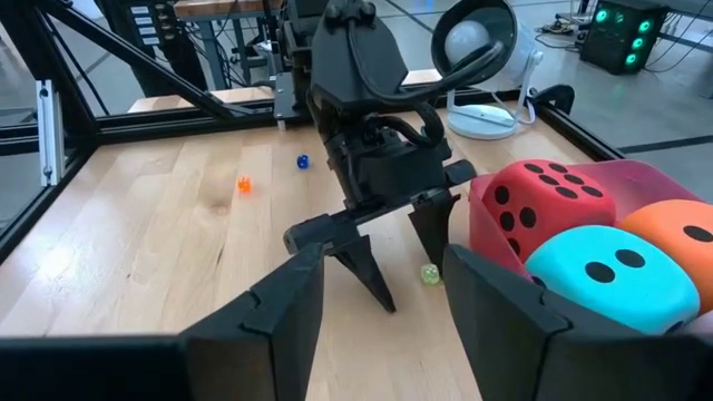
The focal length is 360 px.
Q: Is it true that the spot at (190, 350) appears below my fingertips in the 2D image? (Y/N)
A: Y
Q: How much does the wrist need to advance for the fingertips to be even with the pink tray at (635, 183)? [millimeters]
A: 246 mm
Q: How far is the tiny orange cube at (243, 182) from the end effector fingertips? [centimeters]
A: 38.0 cm
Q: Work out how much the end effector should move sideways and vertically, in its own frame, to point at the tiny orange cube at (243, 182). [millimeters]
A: 152 mm to the left and 86 mm down
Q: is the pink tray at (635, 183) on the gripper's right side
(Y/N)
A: Y
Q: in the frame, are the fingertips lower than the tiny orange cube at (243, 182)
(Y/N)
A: Y
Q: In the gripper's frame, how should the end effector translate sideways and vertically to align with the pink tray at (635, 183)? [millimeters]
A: 269 mm to the right and 57 mm down
